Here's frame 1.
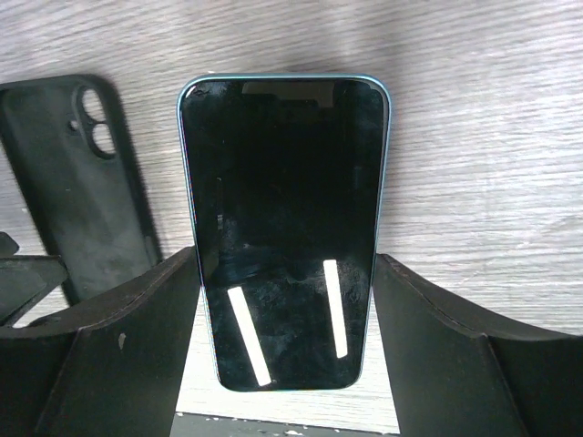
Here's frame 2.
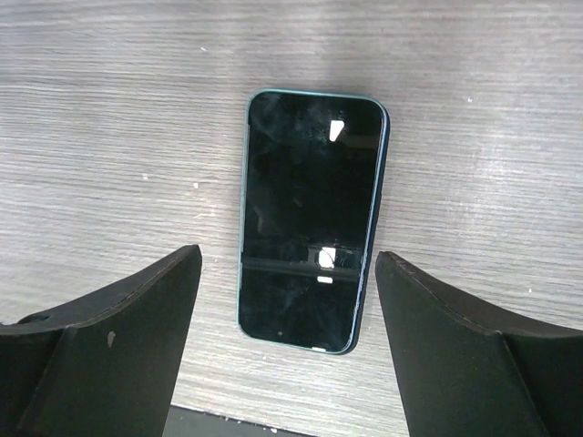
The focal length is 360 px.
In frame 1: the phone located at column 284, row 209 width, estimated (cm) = 7.0
